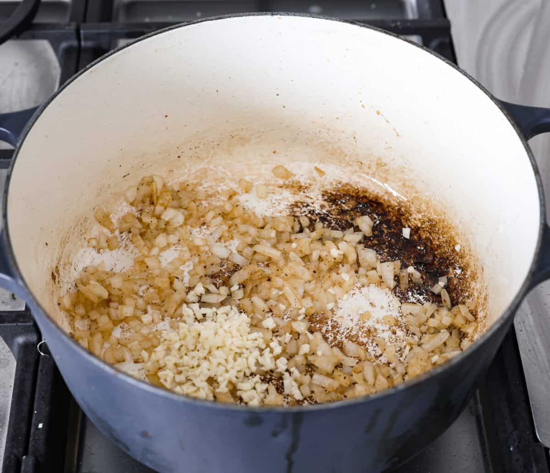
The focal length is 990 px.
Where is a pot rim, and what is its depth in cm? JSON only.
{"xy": [275, 409], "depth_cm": 45.3}
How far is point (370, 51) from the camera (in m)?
0.629
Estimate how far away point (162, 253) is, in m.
0.655
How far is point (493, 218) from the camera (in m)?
0.607
